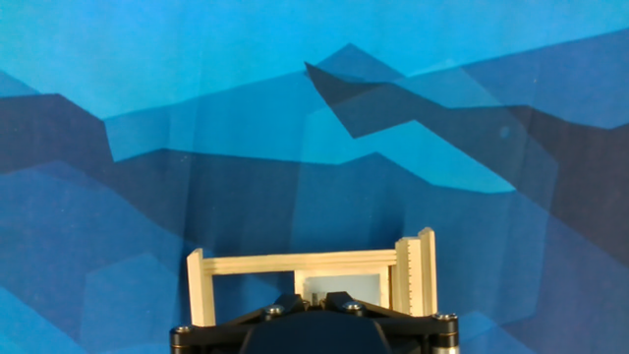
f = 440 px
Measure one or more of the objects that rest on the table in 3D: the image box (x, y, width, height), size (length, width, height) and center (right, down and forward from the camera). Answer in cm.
1. wooden frame: [187, 228, 250, 98]; [14.6, 5.0, 2.6]; [-0.1, 6.2, 27.1] cm

